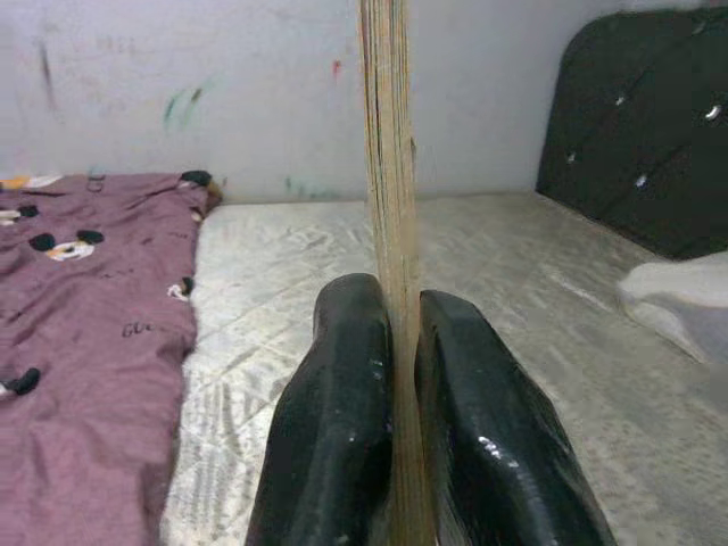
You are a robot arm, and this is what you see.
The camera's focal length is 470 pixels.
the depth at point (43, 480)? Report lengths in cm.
49.1 centimetres.
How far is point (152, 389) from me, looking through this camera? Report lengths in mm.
628 millimetres.
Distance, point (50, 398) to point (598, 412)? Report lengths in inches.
29.6 inches.
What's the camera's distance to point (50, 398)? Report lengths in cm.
60.9 centimetres.
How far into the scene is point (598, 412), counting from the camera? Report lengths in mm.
655 millimetres.
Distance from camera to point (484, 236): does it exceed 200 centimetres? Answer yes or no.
No.
